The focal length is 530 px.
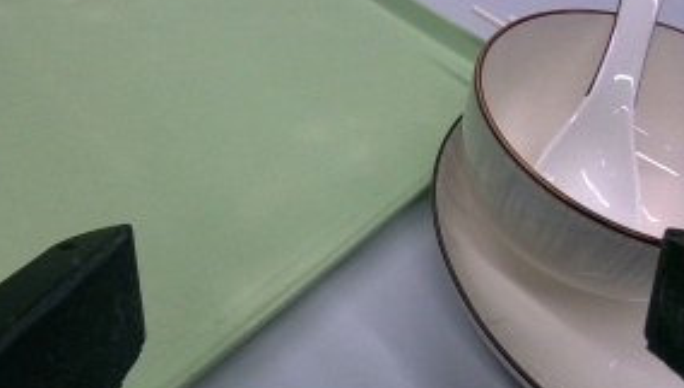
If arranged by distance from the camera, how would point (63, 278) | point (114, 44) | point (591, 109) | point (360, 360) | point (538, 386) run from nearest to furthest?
point (63, 278), point (538, 386), point (360, 360), point (591, 109), point (114, 44)

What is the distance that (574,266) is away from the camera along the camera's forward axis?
0.513 feet

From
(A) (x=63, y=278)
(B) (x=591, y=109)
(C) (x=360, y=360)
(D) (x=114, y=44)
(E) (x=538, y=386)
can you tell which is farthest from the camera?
(D) (x=114, y=44)

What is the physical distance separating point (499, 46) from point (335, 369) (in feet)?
0.421

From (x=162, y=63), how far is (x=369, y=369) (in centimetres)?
18.4

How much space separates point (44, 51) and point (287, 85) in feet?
0.404

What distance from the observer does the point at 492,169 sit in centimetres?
16.5

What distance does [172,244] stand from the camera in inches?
7.87

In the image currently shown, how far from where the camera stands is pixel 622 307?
18.4 cm

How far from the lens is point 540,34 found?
0.202 metres

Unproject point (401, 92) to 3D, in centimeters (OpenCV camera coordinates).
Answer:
(3.0, -5.2, 27.0)

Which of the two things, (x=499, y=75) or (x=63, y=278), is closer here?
(x=63, y=278)

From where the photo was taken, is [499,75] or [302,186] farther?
[302,186]

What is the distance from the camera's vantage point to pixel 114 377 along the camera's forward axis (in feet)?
0.258

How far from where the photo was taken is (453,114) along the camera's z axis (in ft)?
0.864

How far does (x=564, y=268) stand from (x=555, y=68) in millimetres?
89

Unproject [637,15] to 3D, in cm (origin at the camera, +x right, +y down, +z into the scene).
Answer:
(11.3, -6.8, 20.1)

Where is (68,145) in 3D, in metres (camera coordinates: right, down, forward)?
(-0.118, -0.021, 0.227)

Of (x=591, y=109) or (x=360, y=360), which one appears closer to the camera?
(x=360, y=360)

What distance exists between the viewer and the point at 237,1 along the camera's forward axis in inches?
12.22

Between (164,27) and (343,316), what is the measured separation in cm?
19.2

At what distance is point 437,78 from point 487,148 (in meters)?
0.127

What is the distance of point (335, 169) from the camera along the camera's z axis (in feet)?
0.760
